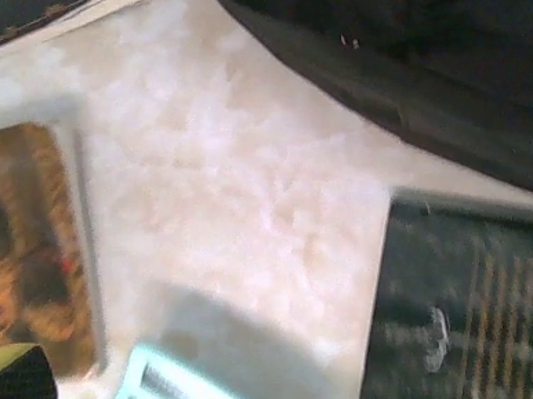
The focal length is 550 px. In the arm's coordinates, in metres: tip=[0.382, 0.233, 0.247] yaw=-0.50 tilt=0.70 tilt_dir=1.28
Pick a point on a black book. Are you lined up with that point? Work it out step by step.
Black book: at (489, 292)
Going straight down, the gripper lands at: (374, 320)
Gap right in the picture ≈ 0.063 m
Gap up in the picture ≈ 0.015 m
Picture right, in the arm's axes = (cos(yaw), sin(yaw)) = (cos(-0.50), sin(-0.50)) = (0.878, -0.479)
Picture up, in the arm's axes = (-sin(yaw), cos(yaw)) = (0.479, 0.878)
Move = gap right × picture right + gap up × picture up = 0.063 × (0.878, -0.479) + 0.015 × (0.479, 0.878) = (0.062, -0.017) m
Target = tip + move = (0.382, 0.233) + (0.062, -0.017) = (0.444, 0.216) m
Distance to move = √(0.062² + (-0.017)²) = 0.064 m
Lined up (within 0.02 m)? 0.064 ≥ 0.02, so no
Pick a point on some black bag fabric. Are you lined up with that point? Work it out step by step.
Black bag fabric: at (522, 0)
Going straight down, the gripper lands at: (374, 320)
Gap right in the picture ≈ 0.078 m
Gap up in the picture ≈ 0.147 m
Picture right, in the arm's axes = (cos(yaw), sin(yaw)) = (cos(-0.50), sin(-0.50)) = (0.878, -0.479)
Picture up, in the arm's axes = (-sin(yaw), cos(yaw)) = (0.479, 0.878)
Move = gap right × picture right + gap up × picture up = 0.078 × (0.878, -0.479) + 0.147 × (0.479, 0.878) = (0.139, 0.092) m
Target = tip + move = (0.382, 0.233) + (0.139, 0.092) = (0.521, 0.325) m
Distance to move = √(0.139² + 0.092²) = 0.167 m
Lined up (within 0.02 m)? 0.167 ≥ 0.02, so no
